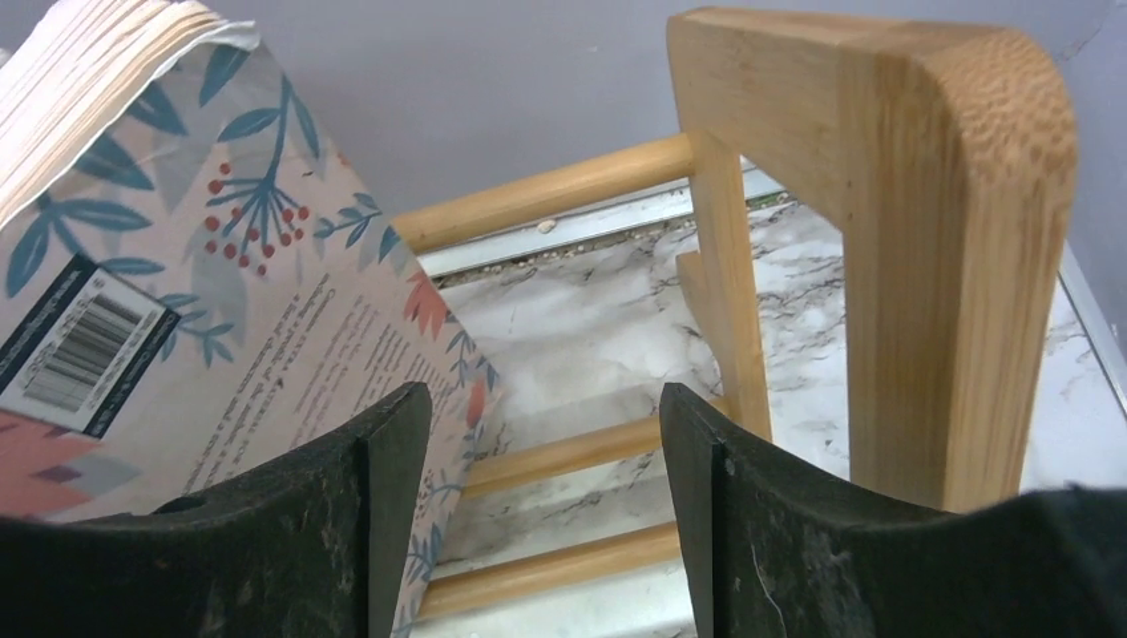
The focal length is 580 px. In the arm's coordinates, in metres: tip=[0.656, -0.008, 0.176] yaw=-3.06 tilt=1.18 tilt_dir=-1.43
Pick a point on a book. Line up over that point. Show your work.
Book: pixel (225, 309)
Where the gripper would land: (588, 438)
Error right in the image ≈ -0.057 m
Error up in the image ≈ 0.012 m
Image right, in the arm's axes = (cos(yaw), sin(yaw)) = (cos(-3.06), sin(-3.06)) = (-0.997, -0.082)
Image up, in the arm's axes = (-sin(yaw), cos(yaw)) = (0.082, -0.997)
Move = error right · image right + error up · image up = -0.057 · (-0.997, -0.082) + 0.012 · (0.082, -0.997) = (0.058, -0.007) m
New position = tip + move = (0.656, -0.008) + (0.058, -0.007) = (0.714, -0.015) m
Distance to move = √(0.058² + (-0.007)²) = 0.058 m
Already lined up (within 0.02 m)? 0.058 ≥ 0.02, so no
